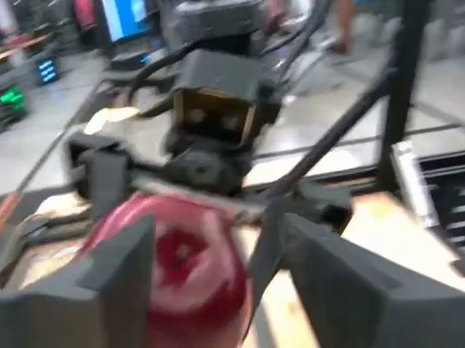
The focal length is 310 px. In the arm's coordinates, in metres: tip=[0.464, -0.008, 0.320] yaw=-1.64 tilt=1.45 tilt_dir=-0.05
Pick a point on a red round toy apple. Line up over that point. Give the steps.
Red round toy apple: pixel (201, 300)
Going straight down, the gripper lands at: (223, 268)
Gap right in the image: about -0.009 m
Gap up in the image: about -0.009 m
Image right, in the arm's axes = (cos(yaw), sin(yaw)) = (cos(-1.64), sin(-1.64)) = (-0.069, -0.998)
Image up, in the arm's axes = (-sin(yaw), cos(yaw)) = (0.998, -0.069)
Move = gap right * image right + gap up * image up = -0.009 * (-0.069, -0.998) + (-0.009) * (0.998, -0.069) = (-0.008, 0.010) m
Goal = tip + move = (0.464, -0.008) + (-0.008, 0.010) = (0.456, 0.002) m
Length of the move = sqrt((-0.008)^2 + 0.010^2) = 0.013 m
Lined up already (within 0.02 m)? 0.013 < 0.02, so yes
